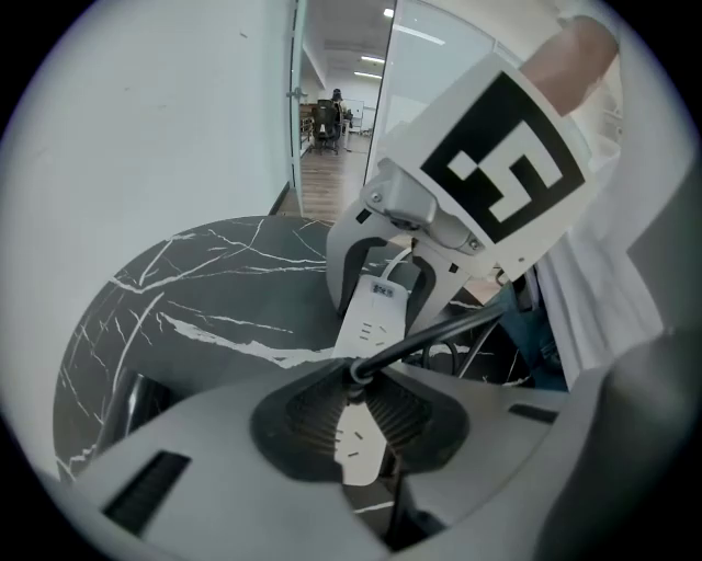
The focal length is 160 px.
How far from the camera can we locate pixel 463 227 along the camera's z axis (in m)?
0.078

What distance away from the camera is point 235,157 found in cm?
63.0

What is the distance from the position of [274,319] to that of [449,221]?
16.8cm

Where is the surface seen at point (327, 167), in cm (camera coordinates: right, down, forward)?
(-36.0, -173.4, 224.5)

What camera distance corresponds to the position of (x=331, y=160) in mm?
2474

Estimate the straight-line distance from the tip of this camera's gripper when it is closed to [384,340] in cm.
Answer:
2.7

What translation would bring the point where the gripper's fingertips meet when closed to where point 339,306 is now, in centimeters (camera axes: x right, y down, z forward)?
(-1.9, -2.8, 4.7)

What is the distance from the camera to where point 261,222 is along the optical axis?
248mm

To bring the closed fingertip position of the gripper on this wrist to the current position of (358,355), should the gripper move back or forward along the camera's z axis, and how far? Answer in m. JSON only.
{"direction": "forward", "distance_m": 0.021}

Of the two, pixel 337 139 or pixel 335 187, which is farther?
pixel 337 139

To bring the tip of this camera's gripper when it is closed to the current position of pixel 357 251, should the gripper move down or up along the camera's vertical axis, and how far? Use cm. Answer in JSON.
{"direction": "up", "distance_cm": 7.5}

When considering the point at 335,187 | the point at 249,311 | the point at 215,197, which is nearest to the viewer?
the point at 249,311

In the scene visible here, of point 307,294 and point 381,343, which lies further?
point 307,294

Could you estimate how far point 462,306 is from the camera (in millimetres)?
199

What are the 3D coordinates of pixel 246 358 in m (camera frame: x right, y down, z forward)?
(-0.096, 0.073, 0.129)

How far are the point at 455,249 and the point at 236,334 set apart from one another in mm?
197

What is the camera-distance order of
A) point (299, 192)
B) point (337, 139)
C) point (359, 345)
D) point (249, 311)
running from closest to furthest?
point (359, 345), point (249, 311), point (299, 192), point (337, 139)

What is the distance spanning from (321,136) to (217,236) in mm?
3444

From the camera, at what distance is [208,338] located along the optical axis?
0.131 meters

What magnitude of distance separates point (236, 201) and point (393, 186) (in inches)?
39.27

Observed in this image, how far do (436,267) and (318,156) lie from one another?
3.402 meters

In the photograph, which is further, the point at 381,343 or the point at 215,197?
the point at 215,197

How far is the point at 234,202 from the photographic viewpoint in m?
0.719

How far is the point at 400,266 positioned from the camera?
225mm

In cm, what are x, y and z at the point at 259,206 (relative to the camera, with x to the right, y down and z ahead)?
(-65.2, -52.2, 103.8)

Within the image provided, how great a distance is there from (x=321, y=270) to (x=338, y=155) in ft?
11.458

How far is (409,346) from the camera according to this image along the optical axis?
0.087 meters
